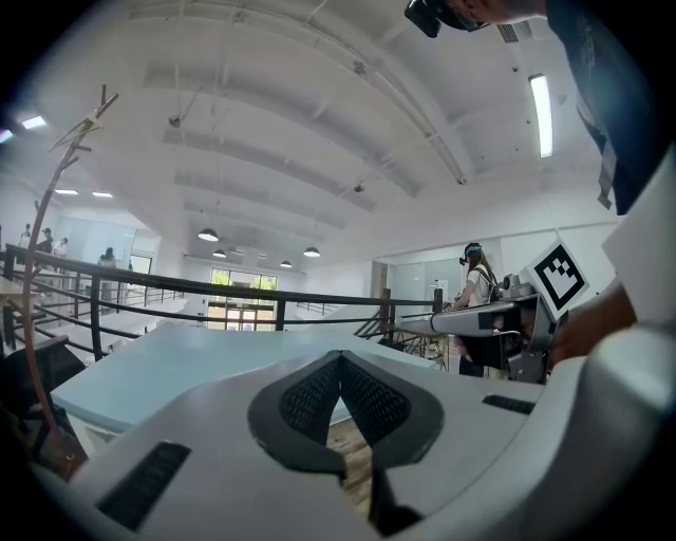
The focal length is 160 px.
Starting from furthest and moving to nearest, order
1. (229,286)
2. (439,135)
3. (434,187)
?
(434,187) → (439,135) → (229,286)

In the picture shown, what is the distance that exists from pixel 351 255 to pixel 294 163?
3.188 metres

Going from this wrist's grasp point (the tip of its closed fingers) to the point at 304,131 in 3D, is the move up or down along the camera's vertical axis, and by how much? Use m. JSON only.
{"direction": "up", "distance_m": 2.687}

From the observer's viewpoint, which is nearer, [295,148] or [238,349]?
[238,349]

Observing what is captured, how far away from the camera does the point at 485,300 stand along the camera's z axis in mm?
1176

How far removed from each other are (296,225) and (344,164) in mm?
3063

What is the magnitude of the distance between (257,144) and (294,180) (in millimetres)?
1278

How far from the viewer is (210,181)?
334.9 cm

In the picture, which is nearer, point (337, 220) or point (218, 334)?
point (218, 334)

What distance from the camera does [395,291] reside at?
19.014 ft

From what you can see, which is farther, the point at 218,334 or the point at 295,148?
the point at 295,148

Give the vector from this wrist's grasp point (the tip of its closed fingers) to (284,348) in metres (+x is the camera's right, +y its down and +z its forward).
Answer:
(-0.278, 0.330, 0.616)

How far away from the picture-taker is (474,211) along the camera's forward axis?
8.330ft

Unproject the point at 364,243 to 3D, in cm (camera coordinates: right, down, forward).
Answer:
(79.7, -85.3, 486.1)

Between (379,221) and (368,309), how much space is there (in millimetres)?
2548

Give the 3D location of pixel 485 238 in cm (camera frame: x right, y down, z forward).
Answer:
(273.7, -61.5, 234.9)

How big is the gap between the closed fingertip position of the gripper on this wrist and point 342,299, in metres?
1.419

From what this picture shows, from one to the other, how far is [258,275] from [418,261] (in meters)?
6.426

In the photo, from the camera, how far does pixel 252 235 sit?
19.050ft

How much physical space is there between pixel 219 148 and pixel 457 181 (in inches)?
202.66

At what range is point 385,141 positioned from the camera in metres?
2.450

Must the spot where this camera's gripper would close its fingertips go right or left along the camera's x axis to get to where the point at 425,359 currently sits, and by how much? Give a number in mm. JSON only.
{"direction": "right", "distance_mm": 415}

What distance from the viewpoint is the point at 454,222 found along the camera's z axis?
287.7 centimetres

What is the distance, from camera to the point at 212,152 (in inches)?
100.35

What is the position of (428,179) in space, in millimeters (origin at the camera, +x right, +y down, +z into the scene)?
(2093, -2165, 3170)

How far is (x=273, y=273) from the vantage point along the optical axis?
6665 mm

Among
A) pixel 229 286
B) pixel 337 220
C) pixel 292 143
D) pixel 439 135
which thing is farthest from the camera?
pixel 337 220
